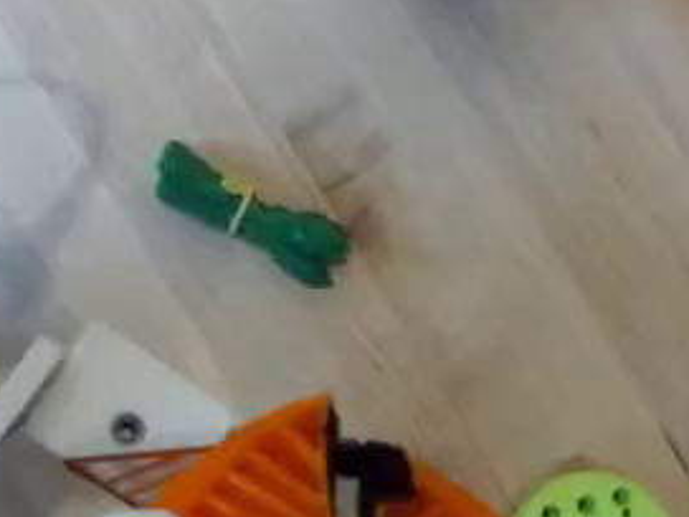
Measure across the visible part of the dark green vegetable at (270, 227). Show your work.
Physical size ~ 9.7 cm
Edges: (156, 170), (340, 262)
Size in pixels = sqrt((340 - 156)**2 + (262 - 170)**2) = 206 px
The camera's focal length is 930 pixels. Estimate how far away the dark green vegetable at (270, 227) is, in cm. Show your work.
Distance = focal length * physical size / size in pixels = 930 * 9.7 / 206 = 43.8 cm
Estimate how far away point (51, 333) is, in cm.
44.5
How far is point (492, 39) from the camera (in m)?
0.490
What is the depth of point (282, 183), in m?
0.467
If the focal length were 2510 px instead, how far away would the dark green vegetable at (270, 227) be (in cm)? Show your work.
Distance = focal length * physical size / size in pixels = 2510 * 9.7 / 206 = 118.2 cm
